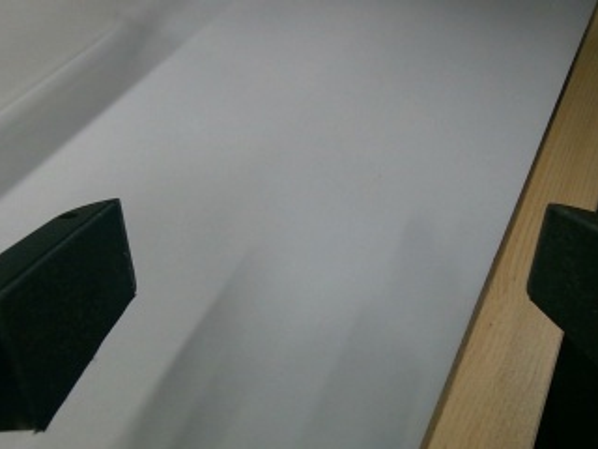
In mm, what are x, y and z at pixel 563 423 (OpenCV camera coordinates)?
(77, 58, 117)

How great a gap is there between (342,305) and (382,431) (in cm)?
3.7

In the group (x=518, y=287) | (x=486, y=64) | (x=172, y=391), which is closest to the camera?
(x=172, y=391)

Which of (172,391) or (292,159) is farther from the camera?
(292,159)

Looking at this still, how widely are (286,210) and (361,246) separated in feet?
0.099

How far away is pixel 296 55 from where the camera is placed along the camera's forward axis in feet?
0.648

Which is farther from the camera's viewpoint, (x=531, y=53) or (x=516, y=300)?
(x=531, y=53)

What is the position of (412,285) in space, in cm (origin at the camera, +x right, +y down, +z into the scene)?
(3.8, 2.0, 13.4)

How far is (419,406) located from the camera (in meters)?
0.114

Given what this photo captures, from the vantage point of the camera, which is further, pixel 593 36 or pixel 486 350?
pixel 593 36

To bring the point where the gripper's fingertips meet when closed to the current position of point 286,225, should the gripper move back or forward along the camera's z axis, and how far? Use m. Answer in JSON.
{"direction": "forward", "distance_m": 0.033}

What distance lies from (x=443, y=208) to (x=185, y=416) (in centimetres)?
11.1

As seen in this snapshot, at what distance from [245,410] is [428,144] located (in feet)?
0.403

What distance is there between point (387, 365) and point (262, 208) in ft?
0.226

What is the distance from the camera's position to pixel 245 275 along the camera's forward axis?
0.135m

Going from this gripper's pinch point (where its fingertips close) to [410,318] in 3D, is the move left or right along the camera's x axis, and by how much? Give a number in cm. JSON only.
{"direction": "right", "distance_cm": 2.5}

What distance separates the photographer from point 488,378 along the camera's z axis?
0.119m

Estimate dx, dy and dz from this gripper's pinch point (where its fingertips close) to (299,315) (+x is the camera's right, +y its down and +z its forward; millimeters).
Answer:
(-10, 21, 15)

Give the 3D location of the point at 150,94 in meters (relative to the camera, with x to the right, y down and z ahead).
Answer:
(-0.066, -0.058, 0.181)

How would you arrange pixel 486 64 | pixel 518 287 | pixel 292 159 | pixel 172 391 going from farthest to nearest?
pixel 486 64
pixel 292 159
pixel 518 287
pixel 172 391

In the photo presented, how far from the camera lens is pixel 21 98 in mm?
174

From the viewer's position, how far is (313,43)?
20.3 cm

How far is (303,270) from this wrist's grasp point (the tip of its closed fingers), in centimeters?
2.6

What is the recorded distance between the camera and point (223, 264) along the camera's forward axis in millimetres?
137

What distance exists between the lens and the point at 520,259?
0.141 m

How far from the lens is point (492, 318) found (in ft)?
0.424

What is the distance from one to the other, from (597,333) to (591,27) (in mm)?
220
